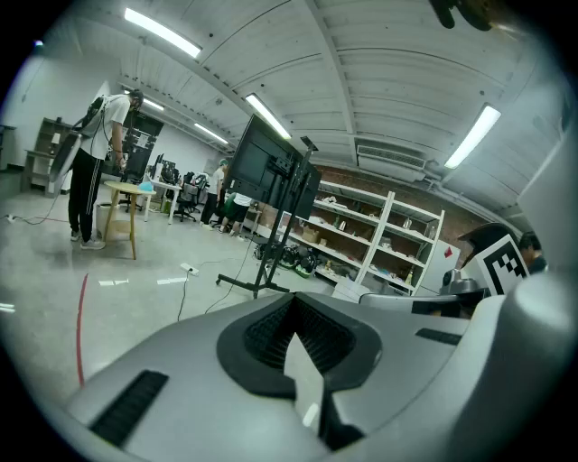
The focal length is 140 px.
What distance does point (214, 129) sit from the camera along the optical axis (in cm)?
349.0

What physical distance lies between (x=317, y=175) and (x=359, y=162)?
1.564 meters

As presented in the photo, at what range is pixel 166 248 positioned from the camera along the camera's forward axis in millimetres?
1476

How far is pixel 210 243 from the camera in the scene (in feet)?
7.624

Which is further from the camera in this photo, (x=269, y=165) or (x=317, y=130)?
(x=317, y=130)

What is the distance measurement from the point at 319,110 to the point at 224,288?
3.066 meters

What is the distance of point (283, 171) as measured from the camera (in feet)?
4.091

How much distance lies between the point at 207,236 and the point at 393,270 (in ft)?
12.921

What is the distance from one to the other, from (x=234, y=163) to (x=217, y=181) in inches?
87.71

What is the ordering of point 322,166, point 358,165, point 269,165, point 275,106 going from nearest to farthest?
point 269,165 → point 275,106 → point 358,165 → point 322,166

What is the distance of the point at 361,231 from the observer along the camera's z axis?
2.843 meters

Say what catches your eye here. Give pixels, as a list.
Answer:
- wooden table [120, 188]
- person [90, 180]
- panelled ceiling [379, 81]

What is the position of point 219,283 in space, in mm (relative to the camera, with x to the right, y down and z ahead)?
(-782, 623, 1364)

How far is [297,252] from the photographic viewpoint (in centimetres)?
266.7

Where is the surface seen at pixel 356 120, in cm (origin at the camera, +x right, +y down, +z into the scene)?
(112.9, -184.6, 184.7)

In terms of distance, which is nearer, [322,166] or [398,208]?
[398,208]

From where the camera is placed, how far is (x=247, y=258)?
2.353 metres

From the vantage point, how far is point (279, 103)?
6.664 feet
